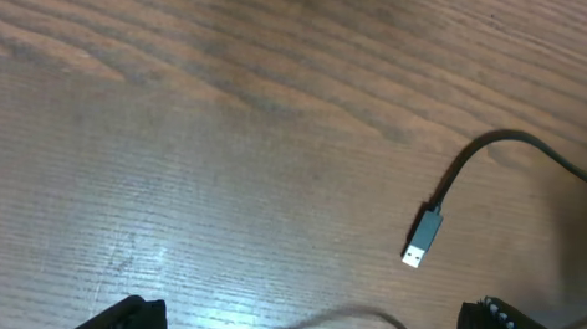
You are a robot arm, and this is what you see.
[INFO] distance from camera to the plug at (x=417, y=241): 27.0 cm.
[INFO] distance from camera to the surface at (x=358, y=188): 26.7 cm.
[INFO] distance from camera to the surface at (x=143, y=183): 24.5 cm.
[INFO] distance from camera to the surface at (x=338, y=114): 26.0 cm.
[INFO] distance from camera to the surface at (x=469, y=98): 27.2 cm.
